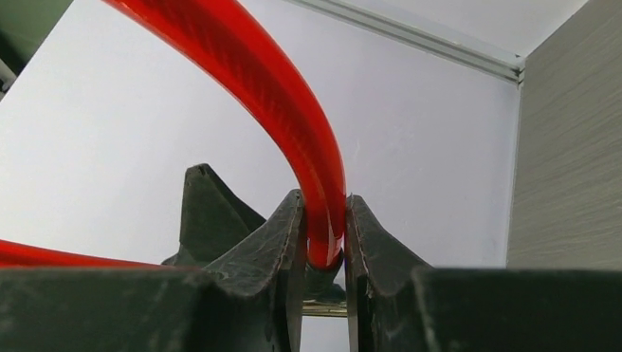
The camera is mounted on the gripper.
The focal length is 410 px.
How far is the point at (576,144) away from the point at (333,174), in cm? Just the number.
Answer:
64.2
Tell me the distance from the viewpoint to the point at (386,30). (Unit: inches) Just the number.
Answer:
35.3
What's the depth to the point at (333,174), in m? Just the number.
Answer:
0.106
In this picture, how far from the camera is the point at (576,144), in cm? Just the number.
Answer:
60.4
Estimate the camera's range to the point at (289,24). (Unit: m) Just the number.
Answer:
0.878
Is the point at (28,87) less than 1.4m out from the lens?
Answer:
yes
